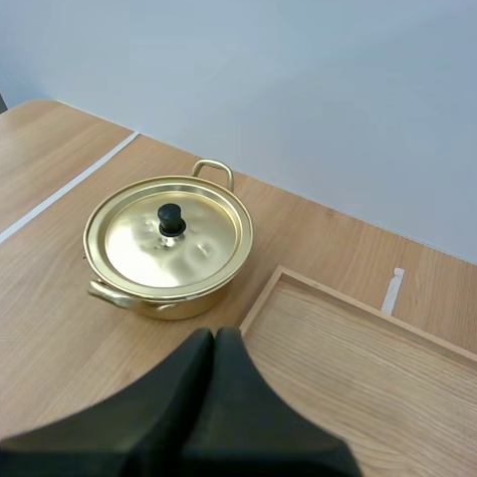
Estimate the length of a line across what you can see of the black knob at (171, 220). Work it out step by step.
True span ≈ 3.3 cm
Edge pixels: (170, 203), (173, 236)
Span in the image = sqrt((173 - 170)^2 + (236 - 203)^2) = 33 px
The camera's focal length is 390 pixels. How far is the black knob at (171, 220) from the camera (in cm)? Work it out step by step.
Depth = focal length * true span / span in the image = 390 * 3.3 / 33 = 39.0 cm
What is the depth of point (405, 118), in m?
0.419
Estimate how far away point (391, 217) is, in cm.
51.3
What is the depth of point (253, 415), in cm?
6.6
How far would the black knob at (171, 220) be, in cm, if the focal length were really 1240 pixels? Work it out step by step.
Depth = focal length * true span / span in the image = 1240 * 3.3 / 33 = 124.0 cm
